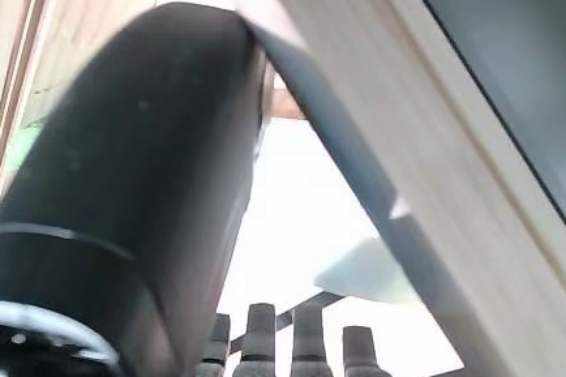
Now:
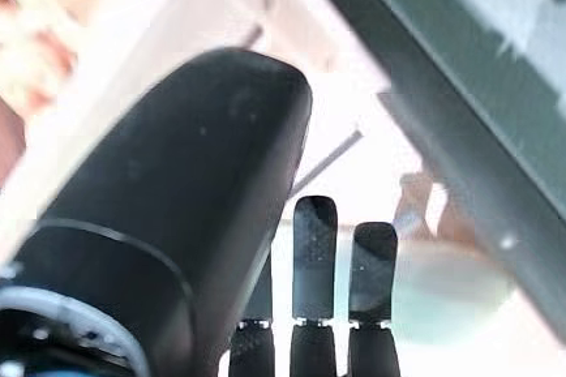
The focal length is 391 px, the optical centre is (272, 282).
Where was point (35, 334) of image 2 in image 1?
on the gripper
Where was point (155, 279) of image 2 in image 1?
on the gripper
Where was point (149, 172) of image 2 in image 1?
on the gripper
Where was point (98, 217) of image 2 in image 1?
on the gripper
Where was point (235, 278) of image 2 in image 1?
moved
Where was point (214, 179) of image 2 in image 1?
on the gripper
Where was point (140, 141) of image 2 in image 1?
on the gripper
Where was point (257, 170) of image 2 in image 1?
on the gripper
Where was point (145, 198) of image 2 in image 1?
on the gripper
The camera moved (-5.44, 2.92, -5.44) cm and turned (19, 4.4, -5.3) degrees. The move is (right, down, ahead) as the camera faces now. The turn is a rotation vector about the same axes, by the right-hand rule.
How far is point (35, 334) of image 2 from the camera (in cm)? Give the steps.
In image 1: it moves with the camera, so can't triangulate
Estimated depth ~ 5.3 cm
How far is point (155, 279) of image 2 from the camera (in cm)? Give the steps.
In image 1: it moves with the camera, so can't triangulate
Estimated depth ~ 5.3 cm
